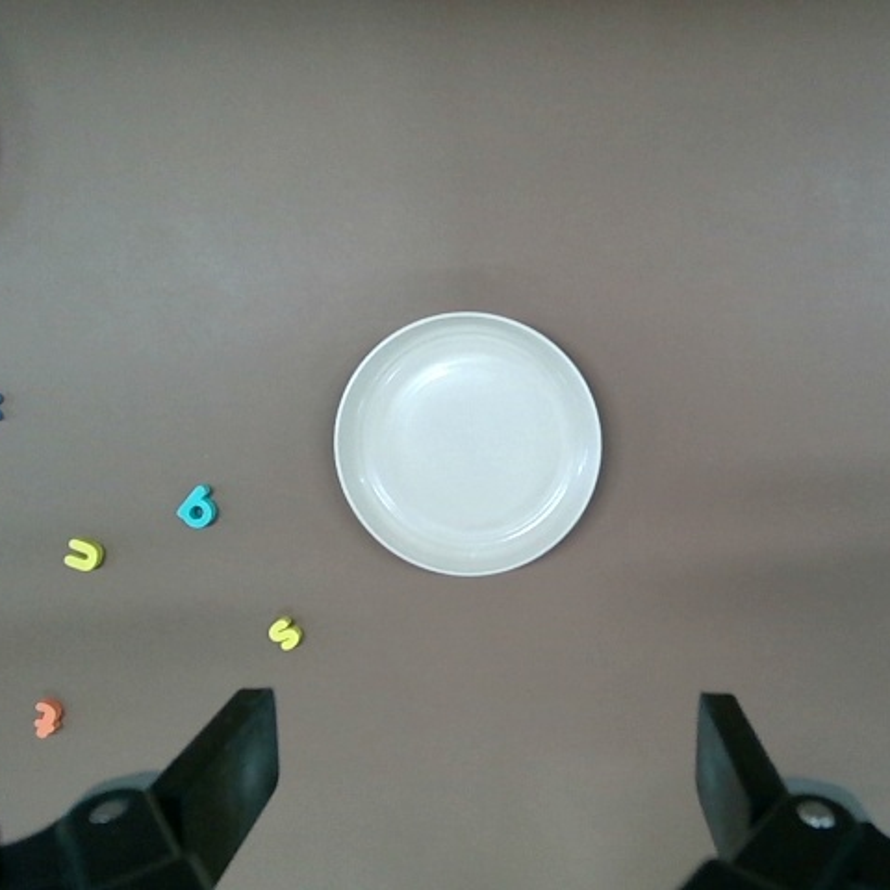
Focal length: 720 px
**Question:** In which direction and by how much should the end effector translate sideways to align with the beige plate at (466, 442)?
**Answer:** Just about 0.042 m left.

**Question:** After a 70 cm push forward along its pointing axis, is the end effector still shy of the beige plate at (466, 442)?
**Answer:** nope

